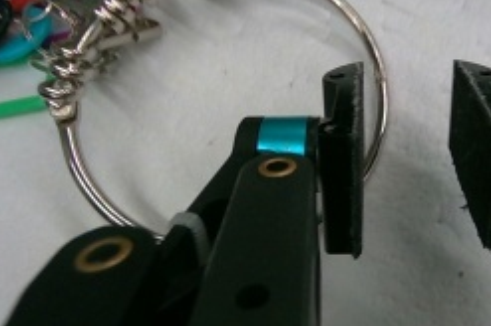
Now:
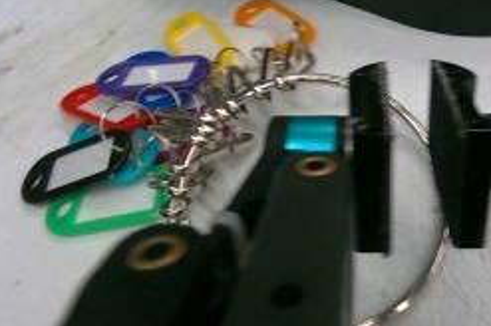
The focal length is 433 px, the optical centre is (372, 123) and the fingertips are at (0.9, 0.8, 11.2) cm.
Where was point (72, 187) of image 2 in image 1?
out of view
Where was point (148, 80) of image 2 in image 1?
out of view
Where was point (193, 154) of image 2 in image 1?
[90, 36]
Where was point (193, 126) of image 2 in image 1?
out of view
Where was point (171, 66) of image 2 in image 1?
out of view
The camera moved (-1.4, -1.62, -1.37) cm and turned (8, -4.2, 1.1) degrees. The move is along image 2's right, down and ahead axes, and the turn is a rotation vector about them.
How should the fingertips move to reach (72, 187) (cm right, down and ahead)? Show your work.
In image 1: out of view, so can't triangulate
Depth ~ 14.8 cm
Right of the camera = (x - centre x) * depth / focal length = (72 - 372) * 14.8 / 433 = -10.3 cm
Down from the camera = (y - centre y) * depth / focal length = (187 - 123) * 14.8 / 433 = 2.2 cm
Offset = (right, down, depth) - fingertips = (-10.3, 2.2, 14.8) - (0.9, 0.8, 11.2) = (-11.2, 1.4, 3.6) cm
Between the fingers? no
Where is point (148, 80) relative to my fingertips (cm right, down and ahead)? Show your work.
In image 1: out of view, so can't triangulate
Depth ~ 16.8 cm
Right of the camera = (x - centre x) * depth / focal length = (148 - 372) * 16.8 / 433 = -8.7 cm
Down from the camera = (y - centre y) * depth / focal length = (80 - 123) * 16.8 / 433 = -1.7 cm
Offset = (right, down, depth) - fingertips = (-8.7, -1.7, 16.8) - (0.9, 0.8, 11.2) = (-9.6, -2.5, 5.6) cm
Between the fingers? no
